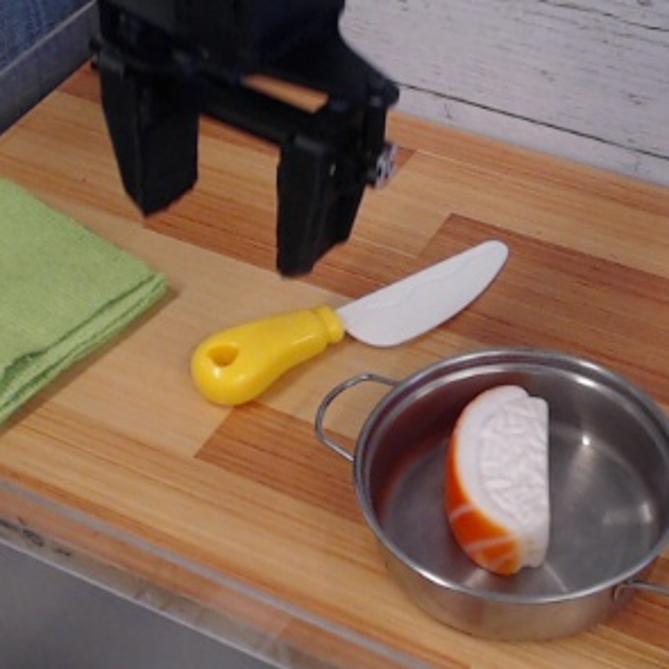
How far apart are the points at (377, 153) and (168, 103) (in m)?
0.077
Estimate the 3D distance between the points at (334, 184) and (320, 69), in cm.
3.2
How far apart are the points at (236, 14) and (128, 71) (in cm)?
4.9
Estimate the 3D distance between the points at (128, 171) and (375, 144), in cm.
8.7
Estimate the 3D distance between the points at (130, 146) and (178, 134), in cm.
1.9
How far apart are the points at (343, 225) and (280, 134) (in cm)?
3.8
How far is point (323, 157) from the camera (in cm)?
37.1
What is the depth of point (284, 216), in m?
0.390
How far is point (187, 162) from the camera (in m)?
0.434
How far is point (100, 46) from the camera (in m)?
0.406
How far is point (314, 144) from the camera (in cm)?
37.0
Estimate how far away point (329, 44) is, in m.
0.381
